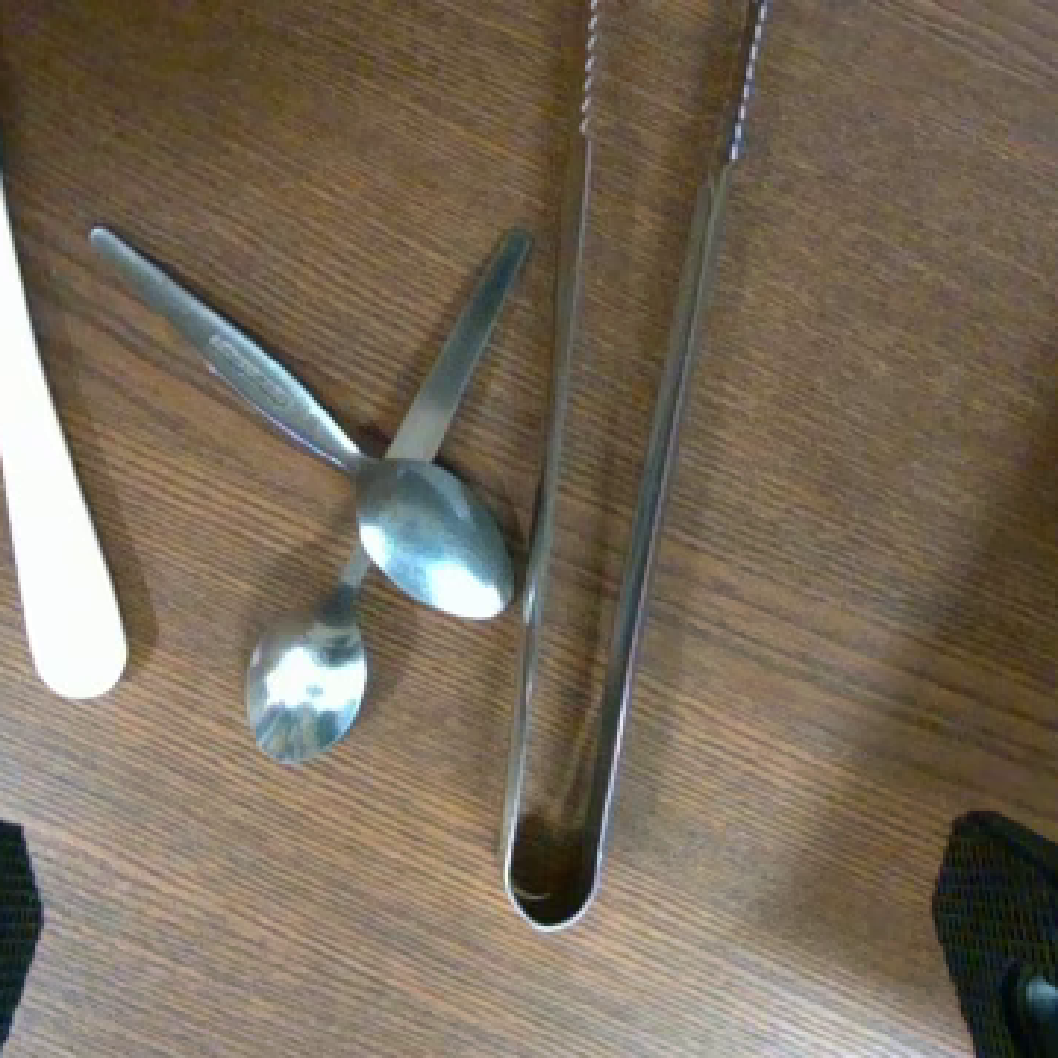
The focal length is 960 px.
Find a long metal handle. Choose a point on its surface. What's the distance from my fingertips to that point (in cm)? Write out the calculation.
Where the fingertips would meet: pixel (483, 870), depth ≈ 9.5 cm
Long metal handle: pixel (271, 392), depth ≈ 22.9 cm
Ahead = object depth - fingertip depth = 22.9 - 9.5 = 13.4 cm
Right of the fingertips ≈ -5.2 cm
Down from the fingertips ≈ -6.7 cm
Straight-line distance = sqrt(ahead^2 + right^2 + down^2) = sqrt(13.4^2 + (-5.2)^2 + (-6.7)^2) = 15.9 cm
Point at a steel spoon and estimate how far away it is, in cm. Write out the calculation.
Location: (427, 527)
Edges: (175, 279), (503, 608)
Size in pixels = sqrt((503 - 175)^2 + (608 - 279)^2) = 465 px
Real size ≈ 11.2 cm
Depth = focal length * real size / size in pixels = 960 * 11.2 / 465 = 23.1 cm
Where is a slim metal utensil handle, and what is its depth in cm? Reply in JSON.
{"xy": [553, 909], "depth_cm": 22.9}
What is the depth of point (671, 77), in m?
0.236
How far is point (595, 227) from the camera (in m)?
0.234
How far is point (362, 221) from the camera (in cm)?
23.3
